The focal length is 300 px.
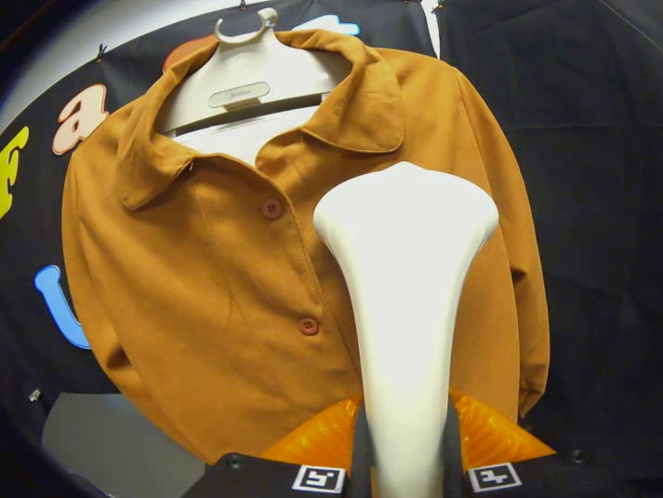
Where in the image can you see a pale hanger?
(248, 82)

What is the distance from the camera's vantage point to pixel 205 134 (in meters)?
0.22

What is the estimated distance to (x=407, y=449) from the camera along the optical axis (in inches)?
3.54

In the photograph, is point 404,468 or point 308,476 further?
point 404,468

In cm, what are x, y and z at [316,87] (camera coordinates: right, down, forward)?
(-2.2, -16.0, 23.2)

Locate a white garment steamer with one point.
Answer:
[406, 287]

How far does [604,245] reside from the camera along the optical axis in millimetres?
444

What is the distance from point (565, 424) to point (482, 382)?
736 millimetres

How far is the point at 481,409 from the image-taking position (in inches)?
3.78

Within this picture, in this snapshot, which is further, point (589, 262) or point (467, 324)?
point (589, 262)

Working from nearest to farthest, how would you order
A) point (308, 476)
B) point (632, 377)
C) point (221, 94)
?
1. point (308, 476)
2. point (221, 94)
3. point (632, 377)

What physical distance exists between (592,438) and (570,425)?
9.7cm

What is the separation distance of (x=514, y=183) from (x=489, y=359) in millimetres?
198

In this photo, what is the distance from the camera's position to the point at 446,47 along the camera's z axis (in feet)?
2.72

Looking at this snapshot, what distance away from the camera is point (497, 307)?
0.24 metres

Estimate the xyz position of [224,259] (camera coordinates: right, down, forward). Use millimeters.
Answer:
(-81, 8, 219)

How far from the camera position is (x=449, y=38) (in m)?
0.80

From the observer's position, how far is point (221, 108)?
0.730ft

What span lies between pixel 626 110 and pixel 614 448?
0.94m

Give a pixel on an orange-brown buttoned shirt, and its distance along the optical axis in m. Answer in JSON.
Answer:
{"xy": [225, 287], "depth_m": 0.221}
